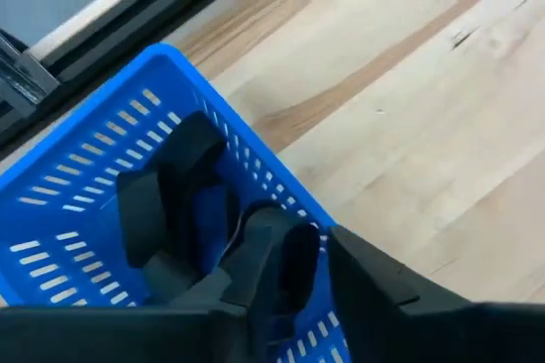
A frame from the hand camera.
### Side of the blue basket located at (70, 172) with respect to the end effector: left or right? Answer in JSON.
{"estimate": "left"}

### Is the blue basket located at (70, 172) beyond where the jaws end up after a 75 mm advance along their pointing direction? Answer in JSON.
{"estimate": false}

